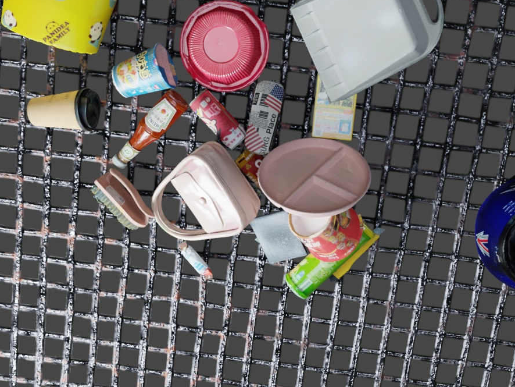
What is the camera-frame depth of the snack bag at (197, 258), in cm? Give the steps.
Edges: (179, 242), (211, 278)
True size across the view ≈ 11.0 cm
Apparent size = √((211 - 179)² + (278 - 242)²) = 48 px
Focal length ≈ 530 px
Depth = focal length × true size / apparent size = 530 × 11.0 / 48 = 121.5 cm
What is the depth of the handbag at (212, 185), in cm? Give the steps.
Edges: (164, 231), (241, 172)
True size across the view ≈ 21.0 cm
Apparent size = √((241 - 164)² + (231 - 172)²) = 97 px
Depth = focal length × true size / apparent size = 530 × 21.0 / 97 = 114.7 cm
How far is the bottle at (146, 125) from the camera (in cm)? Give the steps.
Edges: (181, 95), (115, 165)
True size across the view ≈ 20.6 cm
Apparent size = √((181 - 115)² + (165 - 95)²) = 96 px
Depth = focal length × true size / apparent size = 530 × 20.6 / 96 = 113.7 cm
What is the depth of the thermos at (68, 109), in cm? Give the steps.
Edges: (26, 105), (100, 112)
True size across the view ≈ 15.8 cm
Apparent size = √((100 - 26)² + (112 - 105)²) = 74 px
Depth = focal length × true size / apparent size = 530 × 15.8 / 74 = 113.2 cm
